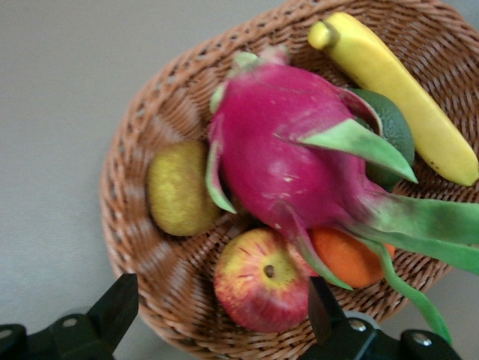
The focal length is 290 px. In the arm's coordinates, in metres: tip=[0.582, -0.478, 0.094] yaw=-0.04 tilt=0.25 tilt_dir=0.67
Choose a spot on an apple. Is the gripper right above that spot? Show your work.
Apple: pixel (262, 275)
Spot straight below the gripper: (218, 280)
Gap right in the picture ≈ 0.027 m
Gap up in the picture ≈ 0.004 m
Picture right, in the arm's axes = (cos(yaw), sin(yaw)) = (cos(-0.04), sin(-0.04)) = (0.999, -0.040)
Picture up, in the arm's axes = (-sin(yaw), cos(yaw)) = (0.040, 0.999)
Move = gap right × picture right + gap up × picture up = 0.027 × (0.999, -0.040) + 0.004 × (0.040, 0.999) = (0.027, 0.003) m
New position = tip + move = (0.582, -0.478) + (0.027, 0.003) = (0.609, -0.475) m
Distance to move = √(0.027² + 0.003²) = 0.027 m
Lined up (within 0.02 m)? 0.027 ≥ 0.02, so no
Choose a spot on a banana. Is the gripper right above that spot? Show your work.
Banana: pixel (346, 40)
Spot straight below the gripper: (218, 280)
Gap right in the picture ≈ 0.093 m
Gap up in the picture ≈ 0.167 m
Picture right, in the arm's axes = (cos(yaw), sin(yaw)) = (cos(-0.04), sin(-0.04)) = (0.999, -0.040)
Picture up, in the arm's axes = (-sin(yaw), cos(yaw)) = (0.040, 0.999)
Move = gap right × picture right + gap up × picture up = 0.093 × (0.999, -0.040) + 0.167 × (0.040, 0.999) = (0.100, 0.163) m
New position = tip + move = (0.582, -0.478) + (0.100, 0.163) = (0.682, -0.315) m
Distance to move = √(0.100² + 0.163²) = 0.191 m
Lined up (within 0.02 m)? 0.191 ≥ 0.02, so no
